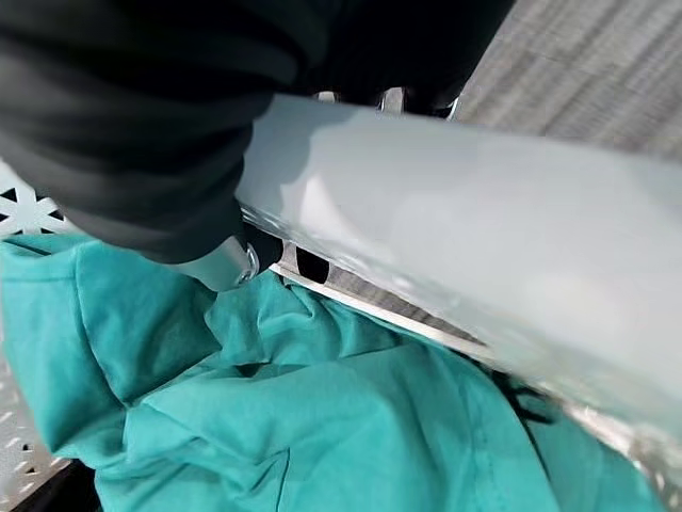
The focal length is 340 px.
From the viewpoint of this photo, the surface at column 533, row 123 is 664 mm away.
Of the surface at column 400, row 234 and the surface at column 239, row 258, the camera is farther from the surface at column 239, row 258.
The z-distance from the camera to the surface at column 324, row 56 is 63 mm.
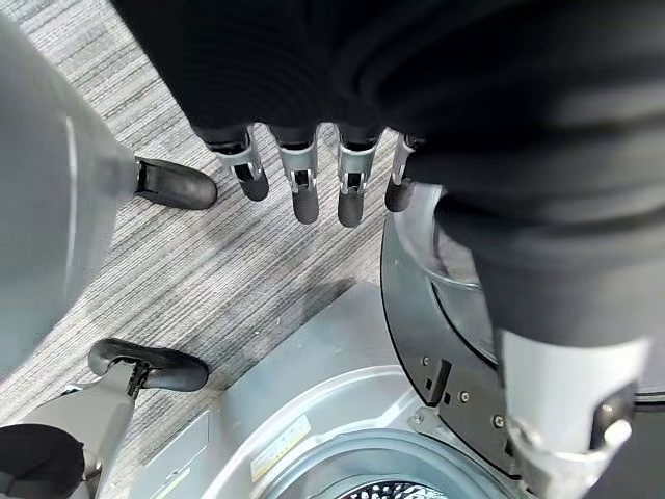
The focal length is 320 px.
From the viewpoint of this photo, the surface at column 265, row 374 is 558 mm away.
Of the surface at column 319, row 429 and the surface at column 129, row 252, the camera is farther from the surface at column 129, row 252.
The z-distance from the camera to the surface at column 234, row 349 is 633 mm.
